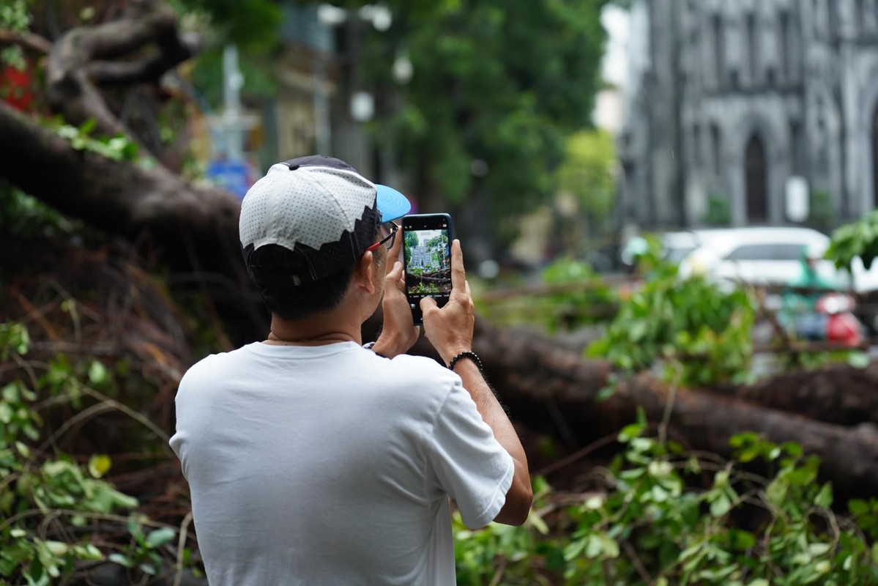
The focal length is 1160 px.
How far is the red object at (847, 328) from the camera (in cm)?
946.9
